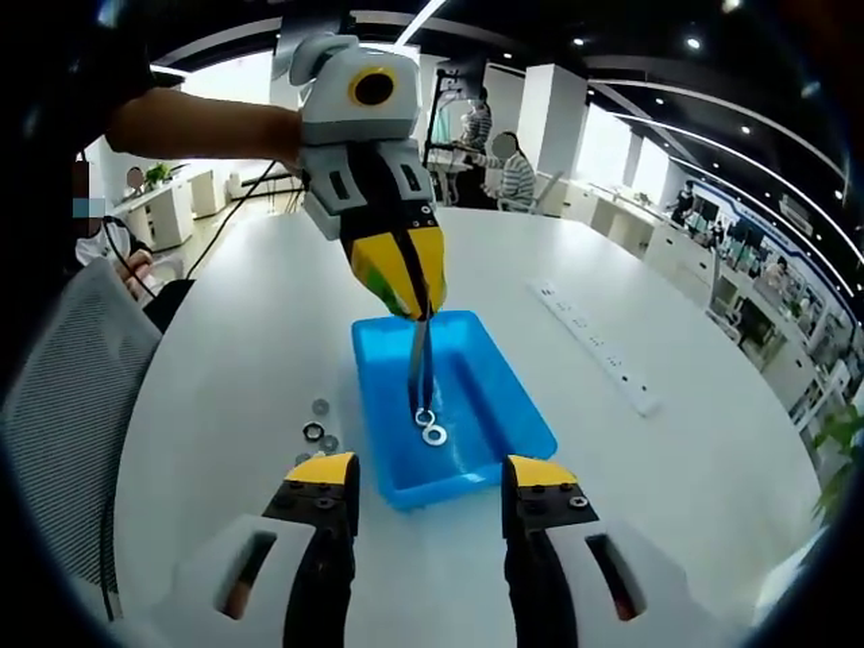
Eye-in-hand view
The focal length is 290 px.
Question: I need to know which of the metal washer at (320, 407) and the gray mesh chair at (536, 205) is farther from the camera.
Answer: The gray mesh chair.

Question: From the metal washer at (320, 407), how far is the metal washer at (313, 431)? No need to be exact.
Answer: 26 mm.

